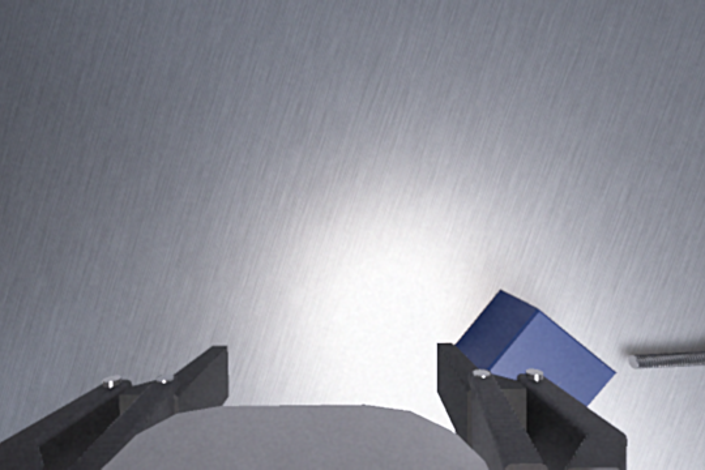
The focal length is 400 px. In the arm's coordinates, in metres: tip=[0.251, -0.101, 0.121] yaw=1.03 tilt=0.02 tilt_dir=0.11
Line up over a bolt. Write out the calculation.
Bolt: at (688, 359)
Spot straight below the gripper: (338, 318)
Gap right in the picture ≈ 0.195 m
Gap up in the picture ≈ -0.024 m
Picture right, in the arm's axes = (cos(yaw), sin(yaw)) = (cos(1.03), sin(1.03)) = (0.515, 0.857)
Picture up, in the arm's axes = (-sin(yaw), cos(yaw)) = (-0.857, 0.515)
Move = gap right * picture right + gap up * picture up = 0.195 * (0.515, 0.857) + (-0.024) * (-0.857, 0.515) = (0.121, 0.155) m
Goal = tip + move = (0.251, -0.101) + (0.121, 0.155) = (0.372, 0.054) m
Length of the move = sqrt(0.121^2 + 0.155^2) = 0.197 m
Lined up before moving (within 0.02 m)? 0.197 >= 0.02, so no
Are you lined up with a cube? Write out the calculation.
Cube: at (532, 345)
Spot straight below the gripper: (338, 318)
Gap right in the picture ≈ 0.089 m
Gap up in the picture ≈ -0.001 m
Picture right, in the arm's axes = (cos(yaw), sin(yaw)) = (cos(1.03), sin(1.03)) = (0.515, 0.857)
Picture up, in the arm's axes = (-sin(yaw), cos(yaw)) = (-0.857, 0.515)
Move = gap right * picture right + gap up * picture up = 0.089 * (0.515, 0.857) + (-0.001) * (-0.857, 0.515) = (0.047, 0.076) m
Goal = tip + move = (0.251, -0.101) + (0.047, 0.076) = (0.298, -0.025) m
Length of the move = sqrt(0.047^2 + 0.076^2) = 0.089 m
Lined up (within 0.02 m)? 0.089 >= 0.02, so no
